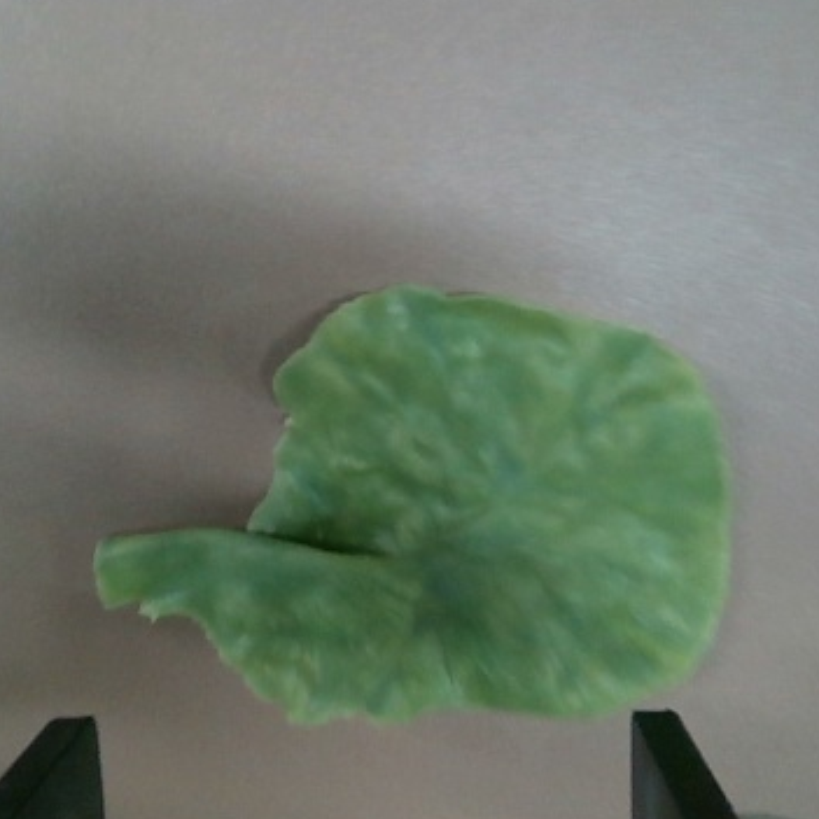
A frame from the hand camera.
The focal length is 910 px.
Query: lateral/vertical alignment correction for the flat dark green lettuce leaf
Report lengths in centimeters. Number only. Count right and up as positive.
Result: 1.9, 2.6
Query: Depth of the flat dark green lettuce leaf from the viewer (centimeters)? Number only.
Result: 21.3
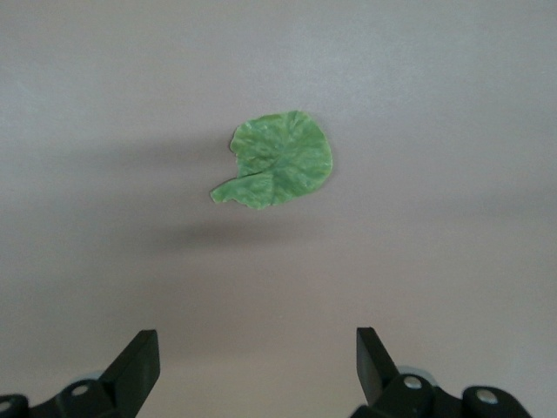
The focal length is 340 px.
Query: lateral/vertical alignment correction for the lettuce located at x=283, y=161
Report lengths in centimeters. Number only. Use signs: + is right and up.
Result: 1.6, 8.9
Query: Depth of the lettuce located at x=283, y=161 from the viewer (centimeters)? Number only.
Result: 39.2
